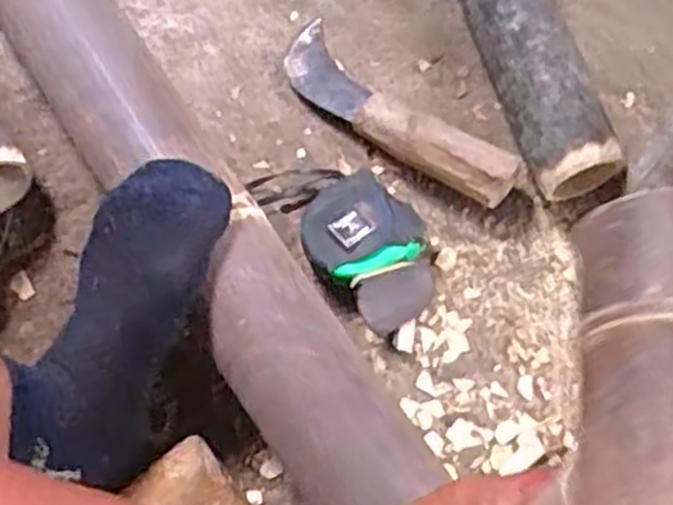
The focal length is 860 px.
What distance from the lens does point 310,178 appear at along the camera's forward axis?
66.1 cm

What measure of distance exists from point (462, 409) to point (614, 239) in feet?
0.974

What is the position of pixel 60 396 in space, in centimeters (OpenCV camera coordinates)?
(-17.8, 9.3, 56.3)

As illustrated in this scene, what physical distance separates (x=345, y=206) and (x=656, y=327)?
0.338m

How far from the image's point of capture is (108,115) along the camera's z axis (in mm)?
579

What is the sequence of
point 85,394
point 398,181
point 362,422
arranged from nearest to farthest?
point 362,422 → point 85,394 → point 398,181

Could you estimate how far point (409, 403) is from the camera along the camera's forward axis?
0.608 m

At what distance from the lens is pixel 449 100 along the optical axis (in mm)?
691

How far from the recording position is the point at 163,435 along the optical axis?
0.610m

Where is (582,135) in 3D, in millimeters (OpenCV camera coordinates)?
(172, -82, 592)

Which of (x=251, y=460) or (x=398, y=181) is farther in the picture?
(x=398, y=181)

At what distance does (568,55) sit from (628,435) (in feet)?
1.264

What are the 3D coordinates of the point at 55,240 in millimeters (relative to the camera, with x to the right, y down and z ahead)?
(-215, -9, 667)

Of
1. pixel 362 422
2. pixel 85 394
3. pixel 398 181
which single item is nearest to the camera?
pixel 362 422

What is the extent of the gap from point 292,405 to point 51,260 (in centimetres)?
25.5

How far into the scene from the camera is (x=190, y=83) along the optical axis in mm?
717

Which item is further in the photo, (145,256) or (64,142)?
(64,142)

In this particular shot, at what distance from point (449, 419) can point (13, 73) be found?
1.464 ft

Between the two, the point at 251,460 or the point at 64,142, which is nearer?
the point at 251,460

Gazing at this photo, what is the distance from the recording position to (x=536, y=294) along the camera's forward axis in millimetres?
628

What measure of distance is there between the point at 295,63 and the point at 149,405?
0.297 metres

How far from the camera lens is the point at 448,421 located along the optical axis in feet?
1.979

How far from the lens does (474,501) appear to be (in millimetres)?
387
